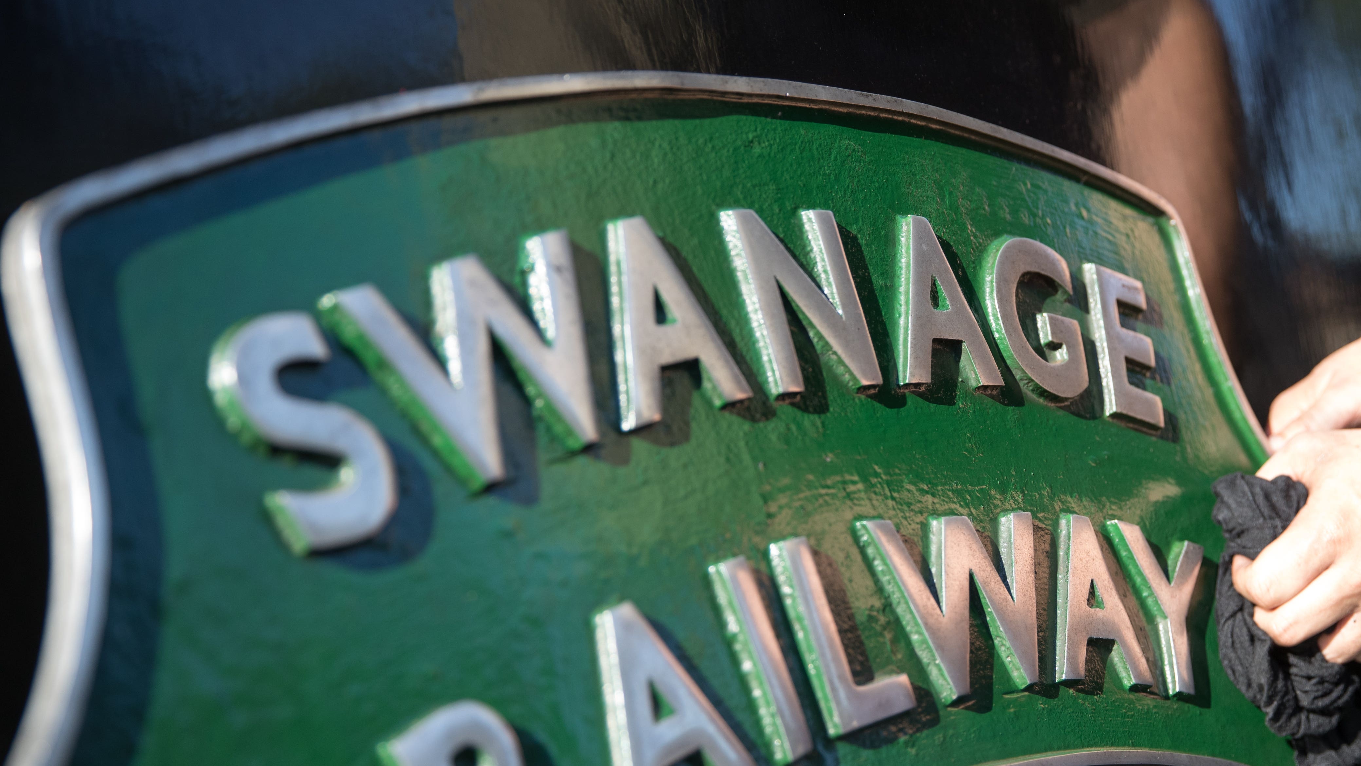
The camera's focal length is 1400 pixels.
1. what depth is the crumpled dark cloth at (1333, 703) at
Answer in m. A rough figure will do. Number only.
0.58
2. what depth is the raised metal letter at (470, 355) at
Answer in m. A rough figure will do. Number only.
0.42
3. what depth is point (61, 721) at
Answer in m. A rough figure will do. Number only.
0.36
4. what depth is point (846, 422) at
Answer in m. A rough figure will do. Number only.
0.51
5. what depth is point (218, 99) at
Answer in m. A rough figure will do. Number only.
0.43
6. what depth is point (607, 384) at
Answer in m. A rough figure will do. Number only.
0.45
